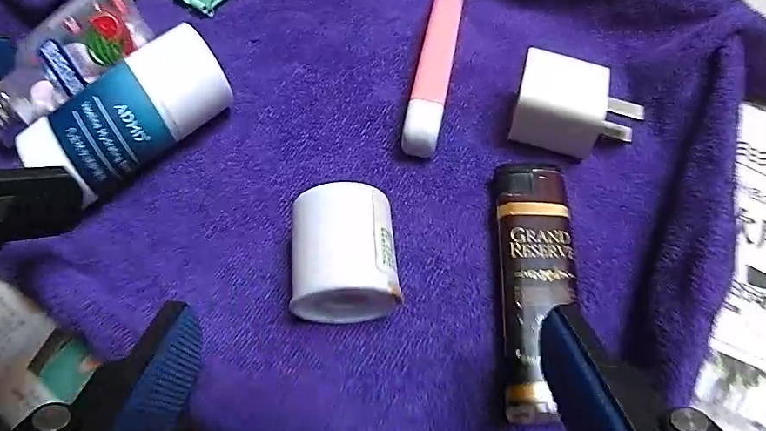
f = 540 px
Compared to the small white bottle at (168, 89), which way vertically is the white roll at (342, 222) in the image, down or up? Answer in JSON.
Answer: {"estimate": "down"}
Someone wants to drag the white roll to the small white bottle. Do they drag it right or left in the picture? Answer in JSON.
Answer: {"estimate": "left"}
Fingers open to 3 in. Is the white roll too wide for them? Answer in JSON.
Answer: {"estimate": false}
